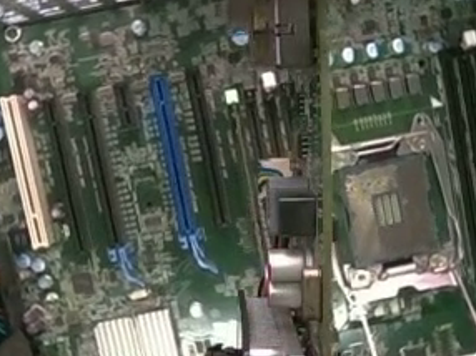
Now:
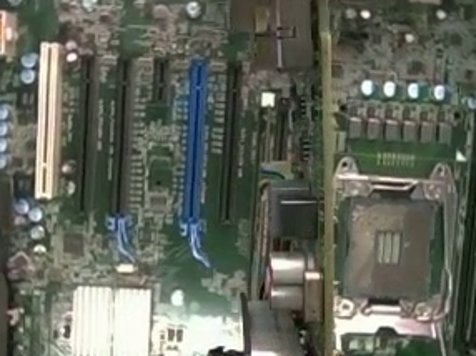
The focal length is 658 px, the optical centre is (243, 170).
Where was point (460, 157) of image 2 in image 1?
[435, 103]
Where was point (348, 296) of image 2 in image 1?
[362, 266]
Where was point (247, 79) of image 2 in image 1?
[207, 81]
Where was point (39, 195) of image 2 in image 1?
[36, 246]
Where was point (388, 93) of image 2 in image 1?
[348, 59]
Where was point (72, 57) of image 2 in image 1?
[33, 104]
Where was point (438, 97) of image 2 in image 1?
[398, 50]
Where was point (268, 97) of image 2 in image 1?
[232, 93]
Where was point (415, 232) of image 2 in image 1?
[410, 187]
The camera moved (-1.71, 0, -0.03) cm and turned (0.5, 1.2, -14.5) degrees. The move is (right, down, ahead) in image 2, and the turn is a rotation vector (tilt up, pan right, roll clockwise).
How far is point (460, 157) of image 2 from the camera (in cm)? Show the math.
In image 1: (435, 103)
Lens distortion: small
Corrected for the turn = (435, 103) rotated by (-0.5, -1.2, 14.5) degrees = (430, 157)
Parallax in x = 430 − 460 = -30 px
Pixels from centre = 430 − 243 = 187 px
Depth = (focal length × move right − pixels from centre × move ahead) ÷ parallax = (658 × (-1.71) − 187 × (-0.03)) ÷ (-30) = (-1125.18 − (-5.61)) ÷ (-30) = -1119.57 ÷ (-30) = 37.3 cm
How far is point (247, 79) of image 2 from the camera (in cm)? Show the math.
In image 1: (207, 81)
Lens distortion: small
Corrected for the turn = (207, 81) rotated by (-0.5, -1.2, 14.5) degrees = (216, 79)
Parallax in x = 216 − 247 = -31 px
Pixels from centre = 216 − 243 = -27 px
Depth = (focal length × move right − pixels from centre × move ahead) ÷ parallax = (658 × (-1.71) − (-27) × (-0.03)) ÷ (-31) = (-1125.18 − 0.81) ÷ (-31) = -1125.99 ÷ (-31) = 36.3 cm
